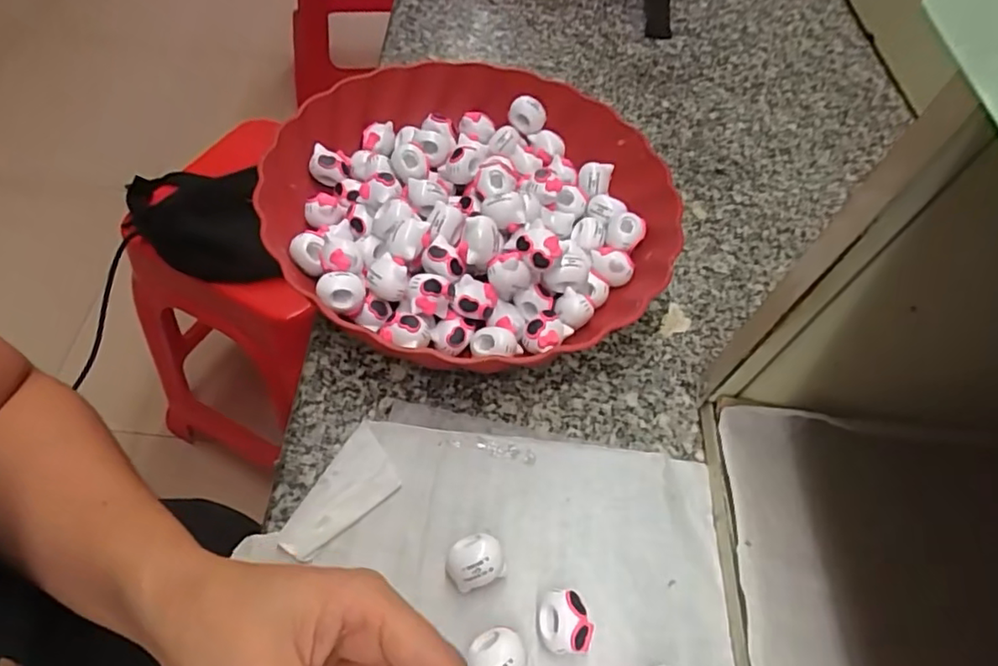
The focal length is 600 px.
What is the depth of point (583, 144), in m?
0.351
